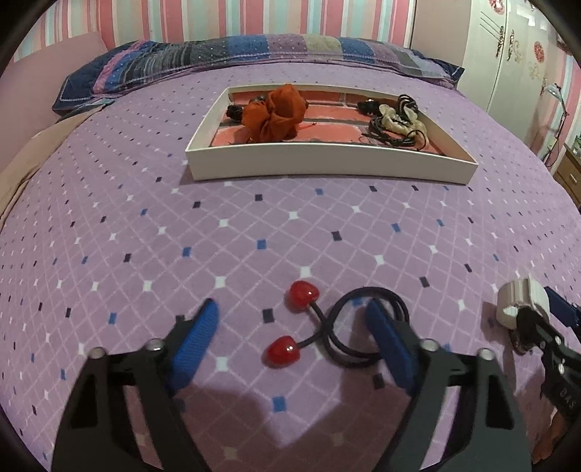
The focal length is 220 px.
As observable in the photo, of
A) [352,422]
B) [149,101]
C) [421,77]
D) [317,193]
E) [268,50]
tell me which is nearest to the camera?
[352,422]

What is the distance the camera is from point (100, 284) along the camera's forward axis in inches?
4.82

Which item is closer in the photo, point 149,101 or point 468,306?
point 468,306

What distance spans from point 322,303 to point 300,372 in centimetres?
4.3

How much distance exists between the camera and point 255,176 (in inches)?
8.04

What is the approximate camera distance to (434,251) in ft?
0.504

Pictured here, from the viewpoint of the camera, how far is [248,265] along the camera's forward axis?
0.143 m

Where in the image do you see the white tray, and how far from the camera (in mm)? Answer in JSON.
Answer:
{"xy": [327, 163], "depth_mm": 198}

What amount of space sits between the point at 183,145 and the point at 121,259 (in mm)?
181

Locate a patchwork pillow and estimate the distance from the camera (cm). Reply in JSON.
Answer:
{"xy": [254, 55], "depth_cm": 67.7}

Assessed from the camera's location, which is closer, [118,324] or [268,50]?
[118,324]

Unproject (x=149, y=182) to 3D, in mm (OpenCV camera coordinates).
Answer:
(-153, -60, 201)

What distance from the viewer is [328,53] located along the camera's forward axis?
716 mm

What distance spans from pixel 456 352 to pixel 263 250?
152 millimetres

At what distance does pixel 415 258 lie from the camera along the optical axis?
14.9cm

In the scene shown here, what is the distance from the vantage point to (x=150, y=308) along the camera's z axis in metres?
0.117

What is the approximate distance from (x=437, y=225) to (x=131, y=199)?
29.9 cm

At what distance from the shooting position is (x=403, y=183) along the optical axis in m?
0.210

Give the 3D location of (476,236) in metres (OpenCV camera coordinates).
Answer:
(0.186, -0.002, 0.166)

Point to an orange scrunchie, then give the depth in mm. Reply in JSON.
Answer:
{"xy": [274, 113], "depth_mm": 206}

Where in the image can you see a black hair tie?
(363,327)
